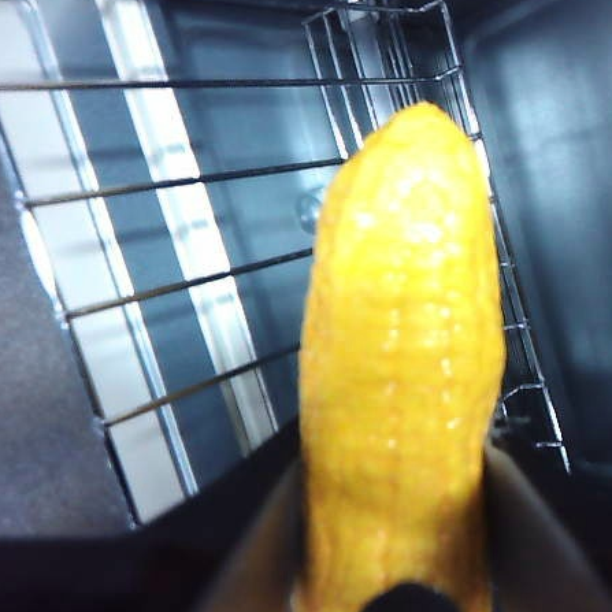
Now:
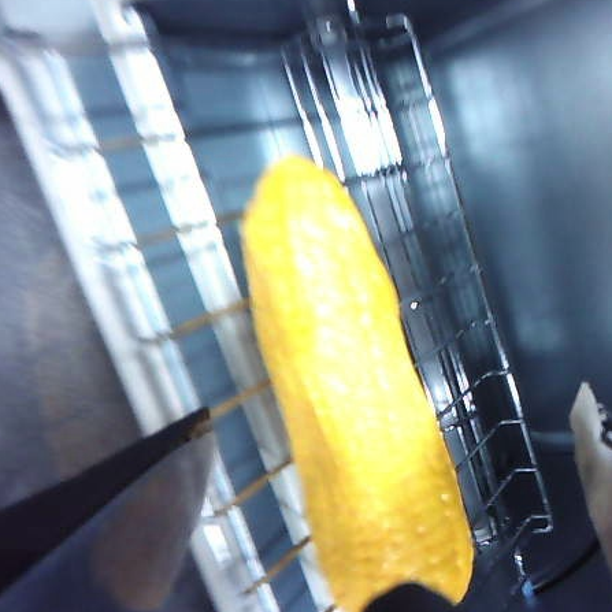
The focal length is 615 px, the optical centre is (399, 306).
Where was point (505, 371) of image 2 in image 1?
[541, 385]
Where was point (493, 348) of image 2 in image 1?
[532, 360]
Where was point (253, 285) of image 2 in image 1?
moved
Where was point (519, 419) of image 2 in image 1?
[561, 443]
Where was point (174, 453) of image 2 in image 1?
on the gripper
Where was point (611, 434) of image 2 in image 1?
on the gripper
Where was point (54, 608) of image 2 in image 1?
on the gripper
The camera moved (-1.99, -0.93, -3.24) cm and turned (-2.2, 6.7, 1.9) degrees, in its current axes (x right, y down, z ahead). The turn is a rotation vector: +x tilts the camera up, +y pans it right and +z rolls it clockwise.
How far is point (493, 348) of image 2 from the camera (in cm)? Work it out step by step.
In image 1: (532, 360)
Lens distortion: small
Corrected for the turn = (532, 360) rotated by (2.2, -6.7, -1.9) degrees = (459, 332)
Shift in x = 459 − 493 = -34 px
Pixels from centre = 459 − 399 = 60 px
Depth = (focal length × move right − pixels from centre × move ahead) ÷ shift = (615 × (-1.99) − 60 × (-3.24)) ÷ (-34) = (-1223.85 − (-194.4)) ÷ (-34) = -1029.45 ÷ (-34) = 30.3 cm
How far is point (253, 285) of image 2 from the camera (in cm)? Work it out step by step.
In image 1: it moved, so can't triangulate
Estimated depth ≈ 17.7 cm
